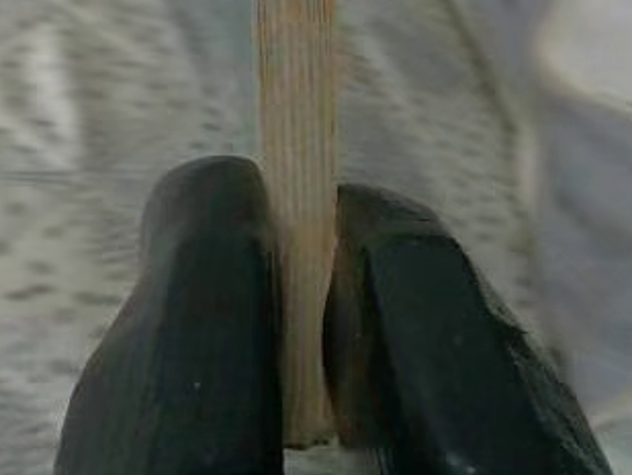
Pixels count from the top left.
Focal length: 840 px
Need the farther of the spot at (115, 101) and the spot at (391, 117) from the camera.
[A] the spot at (391, 117)
[B] the spot at (115, 101)
A
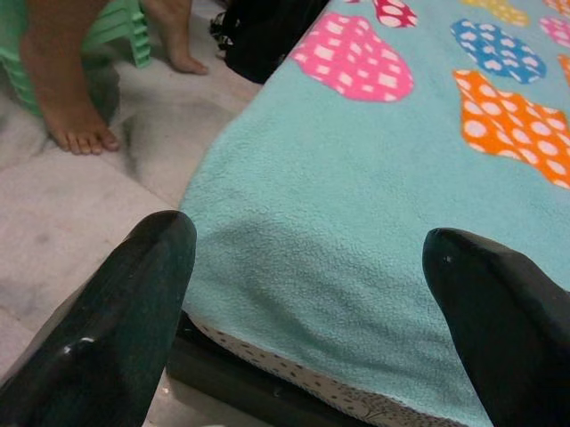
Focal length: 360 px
Need the farther of the spot at (474, 380) and the spot at (252, 279) from the camera.
[A] the spot at (474, 380)
[B] the spot at (252, 279)
B
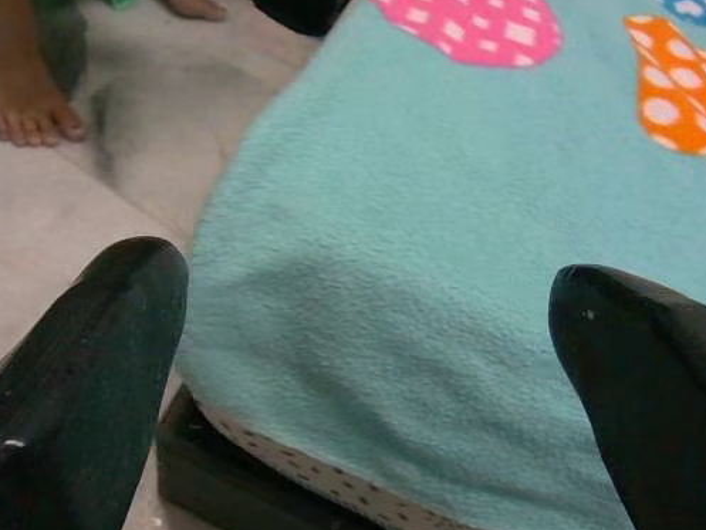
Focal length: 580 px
Need the farther of the spot at (696, 144) and the spot at (137, 391) from the camera.
[A] the spot at (137, 391)
[B] the spot at (696, 144)
B
